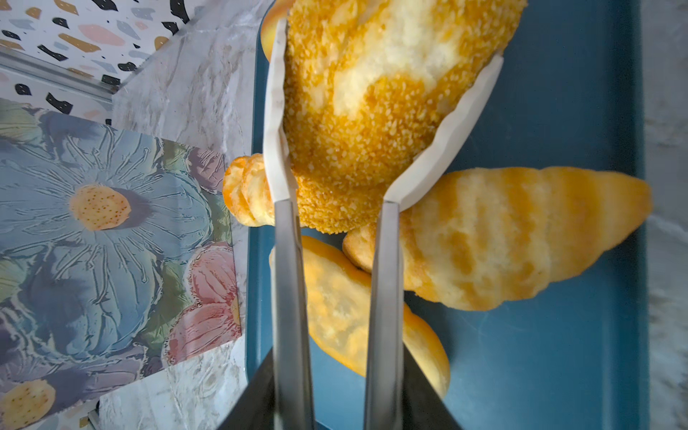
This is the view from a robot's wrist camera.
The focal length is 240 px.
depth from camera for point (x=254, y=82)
10.2 inches

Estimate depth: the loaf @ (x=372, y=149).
4.0 inches

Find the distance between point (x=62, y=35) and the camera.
17.6 inches

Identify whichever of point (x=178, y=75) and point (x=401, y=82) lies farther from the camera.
Point (x=178, y=75)

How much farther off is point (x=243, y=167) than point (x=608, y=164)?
3.8 inches

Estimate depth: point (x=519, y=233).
4.1 inches

